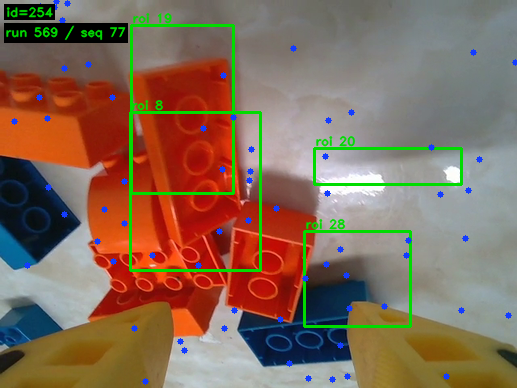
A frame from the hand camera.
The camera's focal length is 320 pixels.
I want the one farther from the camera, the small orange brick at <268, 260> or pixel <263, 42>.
The small orange brick at <268, 260>.
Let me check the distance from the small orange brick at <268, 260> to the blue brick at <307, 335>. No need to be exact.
51 mm.
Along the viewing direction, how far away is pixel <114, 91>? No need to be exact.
127 mm.
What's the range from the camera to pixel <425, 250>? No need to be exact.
137 mm.
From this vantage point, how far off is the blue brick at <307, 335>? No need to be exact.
154 mm.
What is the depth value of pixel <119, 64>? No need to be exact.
121 mm.
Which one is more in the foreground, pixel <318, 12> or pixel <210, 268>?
Pixel <318, 12>.
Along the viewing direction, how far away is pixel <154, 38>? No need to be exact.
114 mm.
